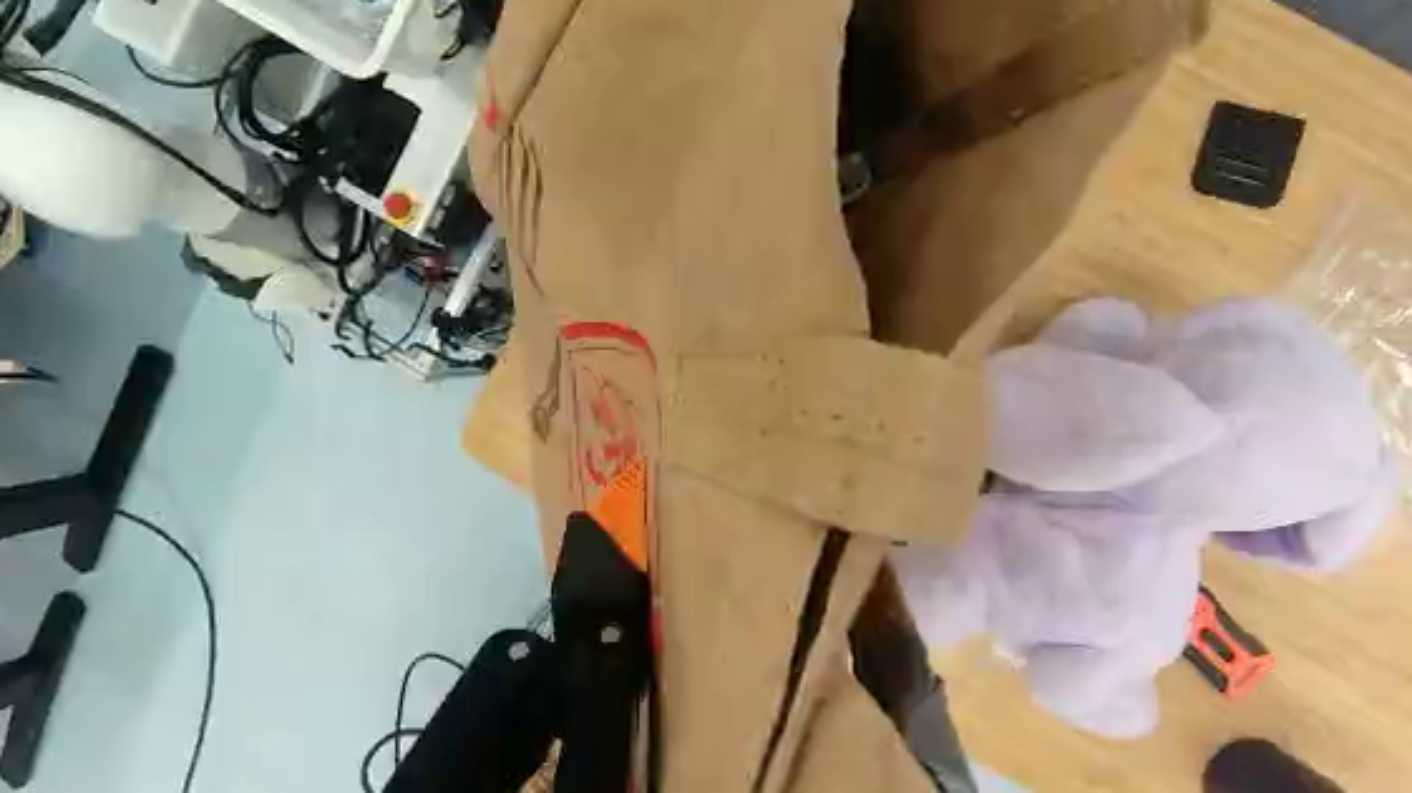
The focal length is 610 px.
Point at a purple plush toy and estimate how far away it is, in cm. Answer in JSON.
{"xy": [1148, 439], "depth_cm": 30.2}
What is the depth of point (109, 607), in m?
1.420
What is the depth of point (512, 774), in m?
0.119
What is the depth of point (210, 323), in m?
1.344
